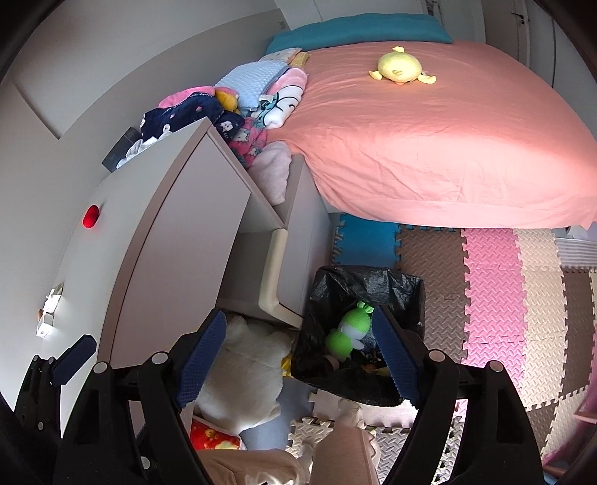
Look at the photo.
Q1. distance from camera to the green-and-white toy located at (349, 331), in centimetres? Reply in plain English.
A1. 70cm or so.

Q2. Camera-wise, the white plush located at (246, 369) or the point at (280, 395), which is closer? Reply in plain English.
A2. The white plush located at (246, 369).

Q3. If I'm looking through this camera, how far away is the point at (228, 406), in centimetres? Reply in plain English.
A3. Around 58cm.

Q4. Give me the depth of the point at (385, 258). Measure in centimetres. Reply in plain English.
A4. 87cm, roughly.

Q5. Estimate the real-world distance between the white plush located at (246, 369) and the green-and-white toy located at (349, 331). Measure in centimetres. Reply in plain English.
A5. I'd say 35cm.

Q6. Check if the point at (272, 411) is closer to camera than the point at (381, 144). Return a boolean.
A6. False

